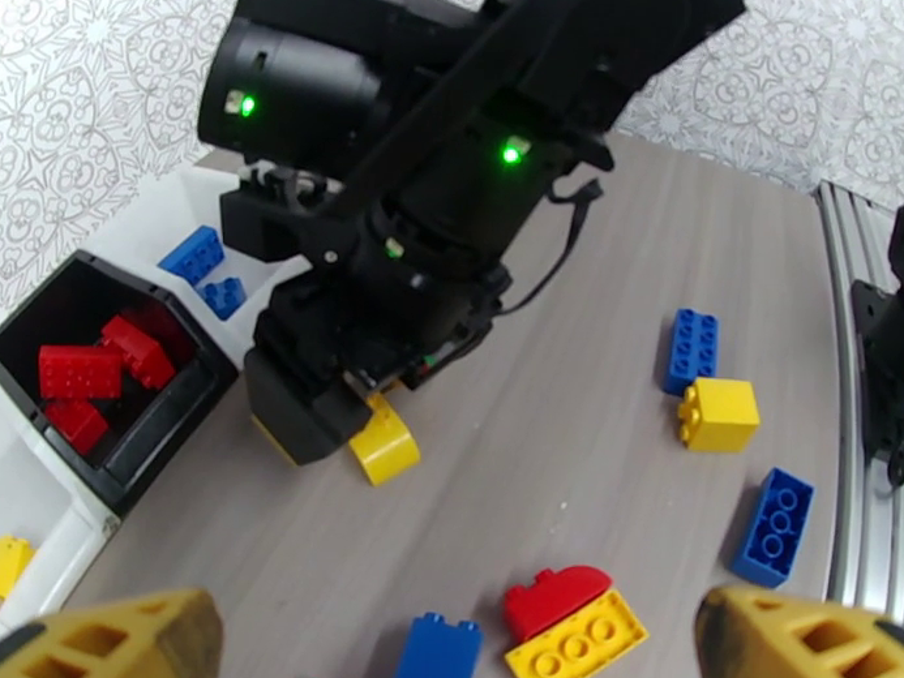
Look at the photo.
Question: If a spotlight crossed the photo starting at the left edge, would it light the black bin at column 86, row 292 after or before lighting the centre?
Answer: before

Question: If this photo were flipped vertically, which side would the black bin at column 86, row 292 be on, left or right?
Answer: left

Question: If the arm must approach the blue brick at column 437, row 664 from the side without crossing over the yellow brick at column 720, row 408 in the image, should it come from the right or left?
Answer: left

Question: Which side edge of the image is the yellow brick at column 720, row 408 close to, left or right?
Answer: right

